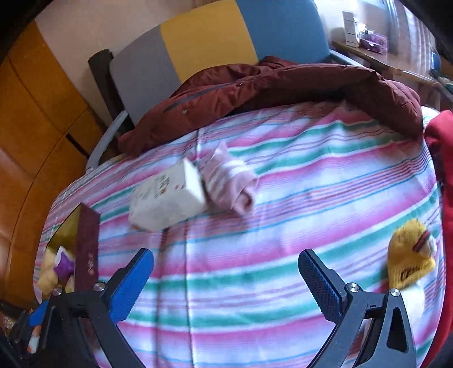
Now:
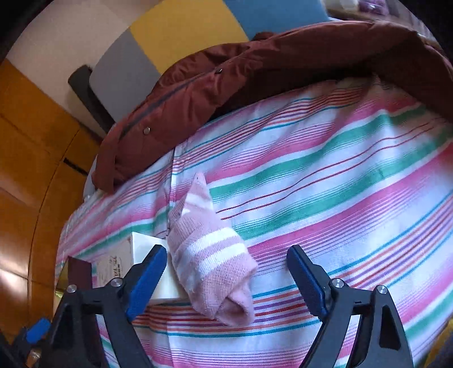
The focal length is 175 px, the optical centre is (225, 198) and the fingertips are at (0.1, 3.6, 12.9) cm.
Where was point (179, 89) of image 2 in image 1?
[211, 90]
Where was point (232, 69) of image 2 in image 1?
[249, 85]
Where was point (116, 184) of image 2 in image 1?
[143, 150]
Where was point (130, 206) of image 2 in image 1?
[156, 164]
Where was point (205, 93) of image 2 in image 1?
[228, 96]
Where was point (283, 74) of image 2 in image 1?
[280, 94]
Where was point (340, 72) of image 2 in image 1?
[319, 96]
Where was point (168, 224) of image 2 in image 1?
[197, 167]
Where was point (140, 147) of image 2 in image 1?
[176, 122]
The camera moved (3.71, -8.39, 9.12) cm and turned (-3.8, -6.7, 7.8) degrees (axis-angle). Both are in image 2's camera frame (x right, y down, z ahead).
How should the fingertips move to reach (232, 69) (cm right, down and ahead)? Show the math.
In image 1: (249, 85)
Lens distortion: significant, but it mostly cancels in the depth
Without the rotation = (249, 85) rotated by (3.8, 6.7, -7.8) degrees = (254, 62)
Shift in x = 254 - 232 = 22 px
Pixels from centre = 254 - 225 = 29 px
Depth = (focal length × move right - pixels from centre × move ahead) / shift = (175 × 3.71 - 29 × 9.12) / 22 = (649.25 - 264.48) / 22 = 384.77 / 22 = 17.5 cm
Right of the camera ≈ 0.8 cm
Down from the camera ≈ -16.2 cm
From the fingertips = (right, down, depth) - fingertips = (0.8, -16.2, 17.5) - (0.1, 3.6, 12.9) = (0.7, -19.8, 4.6) cm
Between the fingers? no
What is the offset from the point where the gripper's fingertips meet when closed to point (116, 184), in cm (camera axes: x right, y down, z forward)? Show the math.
In image 1: (143, 150)
Lens distortion: too large to triangulate
Depth ≈ 26.2 cm
Right of the camera ≈ -19.1 cm
Down from the camera ≈ -2.4 cm
From the fingertips = (right, down, depth) - fingertips = (-19.1, -2.4, 26.2) - (0.1, 3.6, 12.9) = (-19.2, -6.0, 13.3) cm
Between the fingers? no
